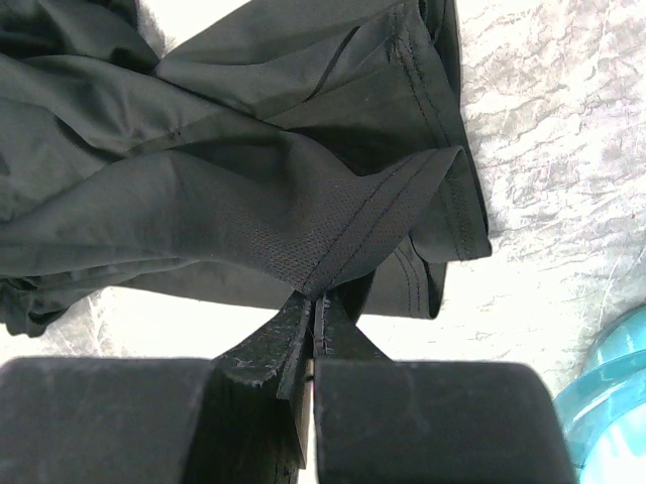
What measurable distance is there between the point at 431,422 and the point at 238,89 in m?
0.23

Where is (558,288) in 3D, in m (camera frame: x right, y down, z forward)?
(0.138, 0.030, 0.240)

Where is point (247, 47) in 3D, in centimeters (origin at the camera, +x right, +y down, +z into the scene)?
(-4.9, -11.4, 23.4)

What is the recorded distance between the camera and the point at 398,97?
0.22 m

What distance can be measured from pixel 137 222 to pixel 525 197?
0.24 metres

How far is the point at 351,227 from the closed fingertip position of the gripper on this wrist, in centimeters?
3.0

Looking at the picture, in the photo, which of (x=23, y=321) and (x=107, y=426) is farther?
(x=23, y=321)

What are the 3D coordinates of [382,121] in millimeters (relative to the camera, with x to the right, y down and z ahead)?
(29, -67, 225)

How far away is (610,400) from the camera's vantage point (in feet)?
0.55

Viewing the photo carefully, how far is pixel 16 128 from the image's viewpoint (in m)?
0.27

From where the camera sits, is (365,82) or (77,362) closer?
(77,362)

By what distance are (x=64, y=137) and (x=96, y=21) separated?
0.253 ft

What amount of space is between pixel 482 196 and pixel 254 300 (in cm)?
18.8

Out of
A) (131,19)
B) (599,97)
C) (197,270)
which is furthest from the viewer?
(197,270)

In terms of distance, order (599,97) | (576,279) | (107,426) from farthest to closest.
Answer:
(576,279)
(599,97)
(107,426)

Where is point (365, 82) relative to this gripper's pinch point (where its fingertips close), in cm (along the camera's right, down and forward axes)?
(2.4, -10.5, 6.8)

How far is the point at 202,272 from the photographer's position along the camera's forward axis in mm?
322

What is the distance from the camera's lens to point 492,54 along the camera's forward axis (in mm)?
203

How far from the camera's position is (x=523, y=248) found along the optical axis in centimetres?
23.7

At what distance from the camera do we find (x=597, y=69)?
0.19m

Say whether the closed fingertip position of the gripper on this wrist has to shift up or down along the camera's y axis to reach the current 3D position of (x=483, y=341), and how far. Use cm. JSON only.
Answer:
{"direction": "down", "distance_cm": 5.1}

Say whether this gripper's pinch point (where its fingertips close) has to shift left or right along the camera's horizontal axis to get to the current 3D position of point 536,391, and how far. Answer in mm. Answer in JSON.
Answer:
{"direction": "right", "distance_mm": 22}

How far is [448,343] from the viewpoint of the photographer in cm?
28.1

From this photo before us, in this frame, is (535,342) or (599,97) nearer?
(599,97)

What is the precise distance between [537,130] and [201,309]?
11.49 inches

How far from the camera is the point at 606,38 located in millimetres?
186

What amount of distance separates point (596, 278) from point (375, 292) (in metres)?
0.13
